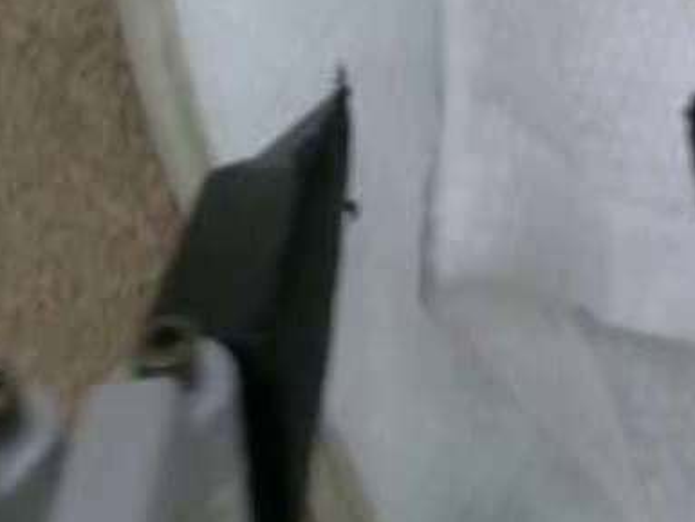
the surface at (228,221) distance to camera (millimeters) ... 97
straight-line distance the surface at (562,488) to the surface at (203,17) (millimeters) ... 95
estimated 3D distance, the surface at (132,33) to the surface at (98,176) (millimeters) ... 21
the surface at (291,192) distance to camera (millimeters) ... 99
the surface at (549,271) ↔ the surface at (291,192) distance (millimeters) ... 67
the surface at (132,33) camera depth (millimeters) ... 170
